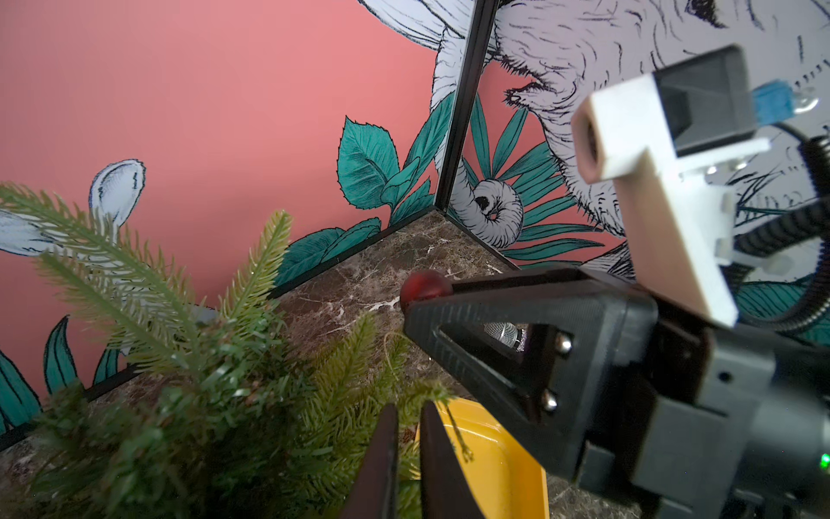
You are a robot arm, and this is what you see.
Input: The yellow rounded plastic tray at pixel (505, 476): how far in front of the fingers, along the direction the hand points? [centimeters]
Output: Around 16.5 centimeters
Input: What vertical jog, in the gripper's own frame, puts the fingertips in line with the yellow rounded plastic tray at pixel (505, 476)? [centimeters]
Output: Down by 35.3 centimeters
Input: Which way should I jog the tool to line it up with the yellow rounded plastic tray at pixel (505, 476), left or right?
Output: Right
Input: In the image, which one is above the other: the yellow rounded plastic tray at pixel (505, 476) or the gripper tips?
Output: The gripper tips
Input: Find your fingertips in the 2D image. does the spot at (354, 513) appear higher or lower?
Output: Lower
